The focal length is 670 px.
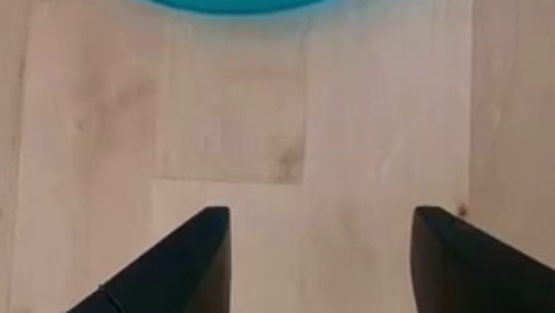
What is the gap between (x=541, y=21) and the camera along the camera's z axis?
0.183 meters

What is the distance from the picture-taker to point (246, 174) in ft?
0.653

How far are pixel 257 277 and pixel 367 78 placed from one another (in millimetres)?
67

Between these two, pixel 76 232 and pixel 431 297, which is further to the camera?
pixel 76 232

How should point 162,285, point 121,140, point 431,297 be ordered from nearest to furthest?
point 162,285 < point 431,297 < point 121,140

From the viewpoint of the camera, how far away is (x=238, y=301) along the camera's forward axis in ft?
0.650

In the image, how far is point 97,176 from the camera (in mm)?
209

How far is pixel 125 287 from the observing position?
2.98 inches

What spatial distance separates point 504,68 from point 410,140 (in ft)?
0.107

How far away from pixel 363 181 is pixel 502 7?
6.3 centimetres

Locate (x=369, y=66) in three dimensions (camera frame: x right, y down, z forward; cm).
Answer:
(2.7, -2.6, 19.3)

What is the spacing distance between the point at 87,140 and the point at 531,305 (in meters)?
0.165

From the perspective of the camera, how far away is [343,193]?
0.633 feet

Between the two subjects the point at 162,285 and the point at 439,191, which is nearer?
the point at 162,285

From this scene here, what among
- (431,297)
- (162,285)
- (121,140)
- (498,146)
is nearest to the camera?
(162,285)

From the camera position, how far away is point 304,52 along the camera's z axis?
19.7 cm

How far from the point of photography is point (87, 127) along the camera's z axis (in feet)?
0.690

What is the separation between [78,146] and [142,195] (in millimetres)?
27

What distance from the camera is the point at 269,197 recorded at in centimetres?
19.7

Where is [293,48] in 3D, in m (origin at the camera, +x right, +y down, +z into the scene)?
(0.005, -0.032, 0.197)

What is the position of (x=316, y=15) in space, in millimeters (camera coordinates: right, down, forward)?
(11, -42, 196)

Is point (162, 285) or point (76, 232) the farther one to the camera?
point (76, 232)

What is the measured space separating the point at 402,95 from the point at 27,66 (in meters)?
0.121
